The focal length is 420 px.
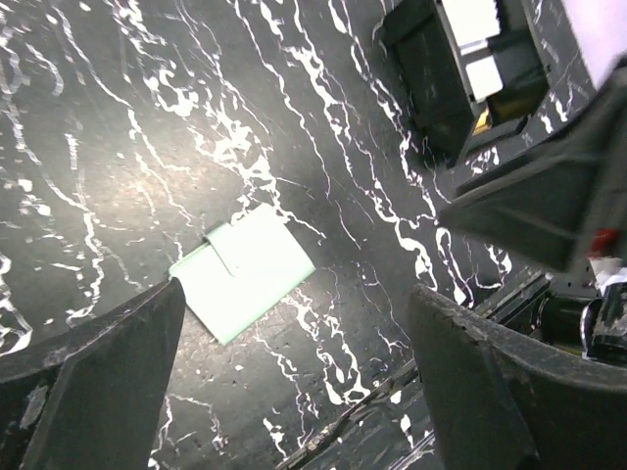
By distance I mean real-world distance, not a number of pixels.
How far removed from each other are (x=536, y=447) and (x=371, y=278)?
353 millimetres

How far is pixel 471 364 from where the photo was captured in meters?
0.095

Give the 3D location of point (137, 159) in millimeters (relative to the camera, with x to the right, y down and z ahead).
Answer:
(-141, -61, 334)

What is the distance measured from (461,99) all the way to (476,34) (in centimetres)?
8.5

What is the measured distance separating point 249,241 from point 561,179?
0.241 m

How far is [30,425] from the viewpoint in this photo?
0.066 m

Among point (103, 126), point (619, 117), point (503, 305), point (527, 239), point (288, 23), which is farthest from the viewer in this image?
point (503, 305)

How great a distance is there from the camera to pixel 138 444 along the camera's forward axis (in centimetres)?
11.0

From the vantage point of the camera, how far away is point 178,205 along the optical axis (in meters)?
0.346

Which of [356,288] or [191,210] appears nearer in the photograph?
[191,210]

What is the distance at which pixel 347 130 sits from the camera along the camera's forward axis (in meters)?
0.418

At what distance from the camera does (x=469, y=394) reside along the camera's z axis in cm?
9.6

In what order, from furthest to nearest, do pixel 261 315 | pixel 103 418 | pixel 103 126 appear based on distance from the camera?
1. pixel 261 315
2. pixel 103 126
3. pixel 103 418

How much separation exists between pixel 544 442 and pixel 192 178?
0.326 m

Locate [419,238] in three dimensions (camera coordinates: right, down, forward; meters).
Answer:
(0.111, 0.004, 0.449)

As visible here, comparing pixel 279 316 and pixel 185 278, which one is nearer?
pixel 185 278

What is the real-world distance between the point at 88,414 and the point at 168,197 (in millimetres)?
278

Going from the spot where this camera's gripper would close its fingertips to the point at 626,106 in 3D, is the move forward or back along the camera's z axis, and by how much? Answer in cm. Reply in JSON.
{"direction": "forward", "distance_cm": 3.0}

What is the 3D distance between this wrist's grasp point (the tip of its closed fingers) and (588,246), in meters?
0.158

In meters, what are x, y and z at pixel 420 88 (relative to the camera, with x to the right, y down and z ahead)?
(0.109, -0.149, 0.434)

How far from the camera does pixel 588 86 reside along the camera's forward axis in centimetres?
58.3

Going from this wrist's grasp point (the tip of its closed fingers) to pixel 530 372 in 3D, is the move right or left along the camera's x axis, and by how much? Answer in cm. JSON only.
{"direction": "right", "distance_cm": 4.5}

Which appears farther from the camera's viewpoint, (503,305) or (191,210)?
(503,305)

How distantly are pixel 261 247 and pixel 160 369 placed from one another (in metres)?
0.250

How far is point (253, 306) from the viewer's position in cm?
36.8

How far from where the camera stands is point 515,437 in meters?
0.076

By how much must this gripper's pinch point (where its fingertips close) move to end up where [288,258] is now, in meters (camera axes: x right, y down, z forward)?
(-0.015, 0.003, 0.235)
